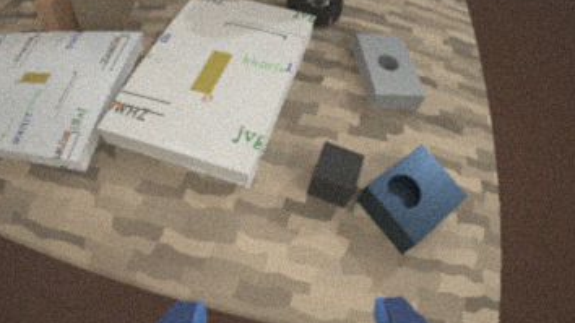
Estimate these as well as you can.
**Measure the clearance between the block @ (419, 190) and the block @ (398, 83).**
Roughly 5.9 cm.

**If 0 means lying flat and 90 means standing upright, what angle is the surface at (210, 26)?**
Roughly 0 degrees.

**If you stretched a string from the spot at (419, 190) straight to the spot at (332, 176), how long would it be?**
Roughly 7.4 cm.

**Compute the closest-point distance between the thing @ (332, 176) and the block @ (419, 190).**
Roughly 0.7 cm.

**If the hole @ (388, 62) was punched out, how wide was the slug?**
Roughly 2.4 cm.

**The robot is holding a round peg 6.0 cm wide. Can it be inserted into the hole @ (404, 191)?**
No.

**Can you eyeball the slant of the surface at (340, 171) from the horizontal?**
Roughly 0 degrees.

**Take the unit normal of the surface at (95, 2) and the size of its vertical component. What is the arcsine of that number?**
Roughly 0 degrees.

